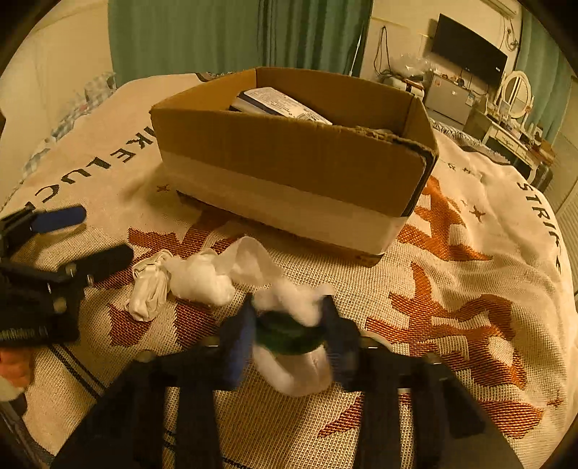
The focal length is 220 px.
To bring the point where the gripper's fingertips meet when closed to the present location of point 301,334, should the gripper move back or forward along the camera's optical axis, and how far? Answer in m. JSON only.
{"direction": "back", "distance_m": 0.027}

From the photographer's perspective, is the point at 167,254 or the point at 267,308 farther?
the point at 167,254

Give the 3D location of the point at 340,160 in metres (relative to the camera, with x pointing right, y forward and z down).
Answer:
(0.027, 0.111, -0.043)

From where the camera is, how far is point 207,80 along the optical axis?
456 millimetres

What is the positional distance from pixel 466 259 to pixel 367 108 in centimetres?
21.2

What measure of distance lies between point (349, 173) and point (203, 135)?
9.9 cm

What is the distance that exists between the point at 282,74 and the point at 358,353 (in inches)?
12.18

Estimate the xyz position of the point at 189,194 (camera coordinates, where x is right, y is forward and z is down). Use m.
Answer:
(-0.095, 0.192, -0.045)

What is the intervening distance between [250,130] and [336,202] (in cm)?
6.7

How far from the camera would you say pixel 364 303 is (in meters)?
0.158

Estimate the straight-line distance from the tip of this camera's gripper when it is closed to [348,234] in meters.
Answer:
0.061

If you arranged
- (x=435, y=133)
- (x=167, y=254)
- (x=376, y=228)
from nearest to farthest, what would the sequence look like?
(x=376, y=228) < (x=167, y=254) < (x=435, y=133)

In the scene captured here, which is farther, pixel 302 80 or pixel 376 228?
pixel 302 80

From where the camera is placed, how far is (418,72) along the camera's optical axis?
1040 mm

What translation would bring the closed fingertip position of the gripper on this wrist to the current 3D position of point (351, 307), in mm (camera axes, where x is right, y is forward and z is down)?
(45, 26, 12)

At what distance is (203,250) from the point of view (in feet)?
0.598

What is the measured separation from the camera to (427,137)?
0.373 ft

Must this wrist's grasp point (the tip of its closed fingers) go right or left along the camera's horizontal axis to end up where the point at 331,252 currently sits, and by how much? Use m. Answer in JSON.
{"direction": "right", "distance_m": 0.032}

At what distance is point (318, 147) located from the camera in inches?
4.29

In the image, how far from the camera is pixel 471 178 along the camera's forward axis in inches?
10.89

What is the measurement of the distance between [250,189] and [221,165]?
2.7 centimetres

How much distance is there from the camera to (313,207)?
0.468 ft

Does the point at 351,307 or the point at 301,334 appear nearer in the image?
the point at 301,334

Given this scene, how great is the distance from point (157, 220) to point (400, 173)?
219mm

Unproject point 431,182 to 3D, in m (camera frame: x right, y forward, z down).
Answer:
(0.201, 0.262, -0.084)

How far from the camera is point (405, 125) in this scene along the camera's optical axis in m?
0.216

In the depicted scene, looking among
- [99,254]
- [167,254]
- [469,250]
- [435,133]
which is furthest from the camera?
[435,133]
